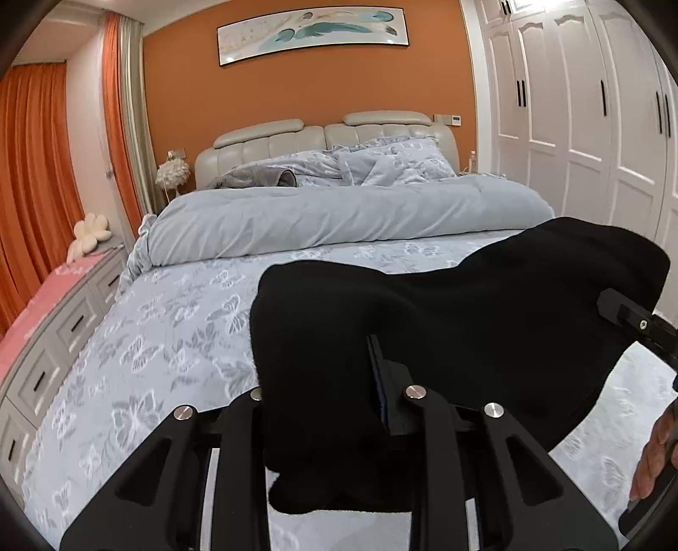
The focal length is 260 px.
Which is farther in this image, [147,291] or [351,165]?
[351,165]

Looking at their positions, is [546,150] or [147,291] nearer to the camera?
[147,291]

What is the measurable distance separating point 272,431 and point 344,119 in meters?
1.860

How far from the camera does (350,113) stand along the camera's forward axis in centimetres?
162.6

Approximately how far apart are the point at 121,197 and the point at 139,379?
160.0 cm

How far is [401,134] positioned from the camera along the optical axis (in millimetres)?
1495

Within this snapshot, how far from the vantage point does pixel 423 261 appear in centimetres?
69.8

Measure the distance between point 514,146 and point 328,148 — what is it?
4.846 ft

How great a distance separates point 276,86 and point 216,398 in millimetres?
1933

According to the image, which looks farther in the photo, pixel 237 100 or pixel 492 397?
pixel 237 100

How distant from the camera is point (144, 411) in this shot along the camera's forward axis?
0.338 meters

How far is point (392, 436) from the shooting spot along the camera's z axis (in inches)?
2.44

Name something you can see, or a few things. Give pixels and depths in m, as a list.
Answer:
- padded headboard [322, 140]: 1.530 m
- butterfly-print bed sheet [170, 331]: 0.540 m
- folded light-blue duvet [339, 221]: 0.831 m

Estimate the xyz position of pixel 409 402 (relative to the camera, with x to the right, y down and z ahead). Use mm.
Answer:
(22, 39, 71)

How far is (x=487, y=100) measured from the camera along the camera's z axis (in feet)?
5.234

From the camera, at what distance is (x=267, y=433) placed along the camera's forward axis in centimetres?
6.7

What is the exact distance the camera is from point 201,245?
84.3 cm

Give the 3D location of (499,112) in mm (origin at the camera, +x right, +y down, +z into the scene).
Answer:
(1353, -1368, 1550)
